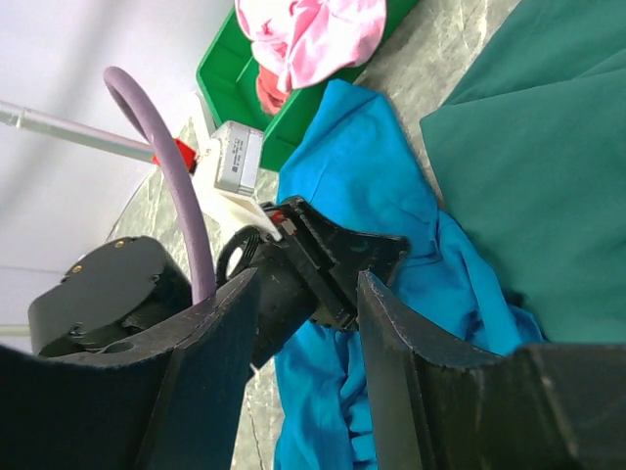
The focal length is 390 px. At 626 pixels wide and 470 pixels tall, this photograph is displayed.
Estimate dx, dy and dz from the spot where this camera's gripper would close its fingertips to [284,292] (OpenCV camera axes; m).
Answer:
(-0.017, 0.018, 0.088)

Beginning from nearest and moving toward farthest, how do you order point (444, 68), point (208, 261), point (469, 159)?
point (208, 261) < point (469, 159) < point (444, 68)

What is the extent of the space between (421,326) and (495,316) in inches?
6.93

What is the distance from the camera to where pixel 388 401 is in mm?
81

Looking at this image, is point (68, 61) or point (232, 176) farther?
point (68, 61)

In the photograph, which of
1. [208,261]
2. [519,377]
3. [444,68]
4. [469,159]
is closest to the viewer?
[519,377]

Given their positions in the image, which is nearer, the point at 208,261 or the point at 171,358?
the point at 171,358

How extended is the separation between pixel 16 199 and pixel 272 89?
2.074ft

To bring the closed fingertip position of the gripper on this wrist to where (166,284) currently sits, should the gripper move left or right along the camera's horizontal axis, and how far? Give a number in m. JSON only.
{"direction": "left", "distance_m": 0.062}

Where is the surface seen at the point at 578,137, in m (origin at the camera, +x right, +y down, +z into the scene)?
(0.165, -0.061, 0.244)

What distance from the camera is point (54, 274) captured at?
3.187 ft

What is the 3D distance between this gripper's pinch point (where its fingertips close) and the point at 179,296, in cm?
6.6

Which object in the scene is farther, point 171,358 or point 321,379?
point 321,379

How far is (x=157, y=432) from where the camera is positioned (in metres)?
0.06

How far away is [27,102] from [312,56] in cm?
53.7

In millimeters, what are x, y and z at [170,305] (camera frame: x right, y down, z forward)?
(-67, 32, 171)

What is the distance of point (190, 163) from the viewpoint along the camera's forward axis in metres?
0.24

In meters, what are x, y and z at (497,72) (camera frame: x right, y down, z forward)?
(0.142, -0.128, 0.305)

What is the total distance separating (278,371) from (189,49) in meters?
0.53

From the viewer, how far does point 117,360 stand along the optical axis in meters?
0.06

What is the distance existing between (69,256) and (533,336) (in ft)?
3.44

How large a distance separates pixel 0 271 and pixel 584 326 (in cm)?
112.2

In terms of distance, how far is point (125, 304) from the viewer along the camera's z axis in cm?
15.8

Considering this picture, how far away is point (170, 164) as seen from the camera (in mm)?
122

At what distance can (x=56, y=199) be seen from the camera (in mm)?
808

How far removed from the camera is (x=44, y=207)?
81.3cm

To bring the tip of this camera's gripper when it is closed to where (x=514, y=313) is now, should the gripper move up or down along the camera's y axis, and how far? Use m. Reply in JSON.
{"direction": "down", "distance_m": 0.033}
